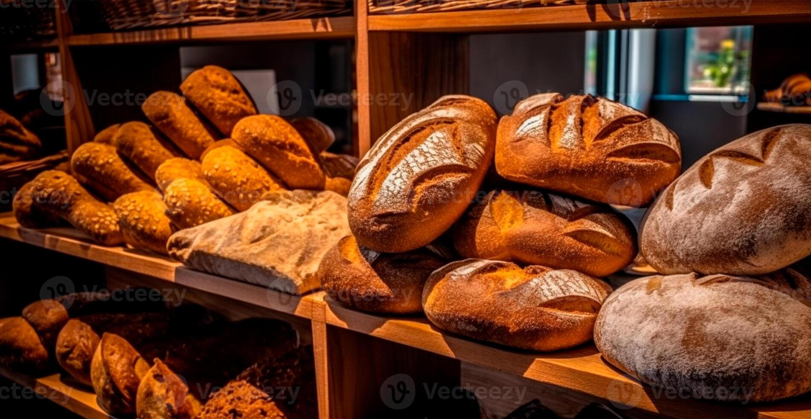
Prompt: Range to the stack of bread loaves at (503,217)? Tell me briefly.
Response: Approximately 171 cm.

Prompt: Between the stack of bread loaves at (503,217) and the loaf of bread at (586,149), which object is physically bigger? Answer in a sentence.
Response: It's the stack of bread loaves.

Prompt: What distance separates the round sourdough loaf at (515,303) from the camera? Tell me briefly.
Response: 160 cm from the camera.

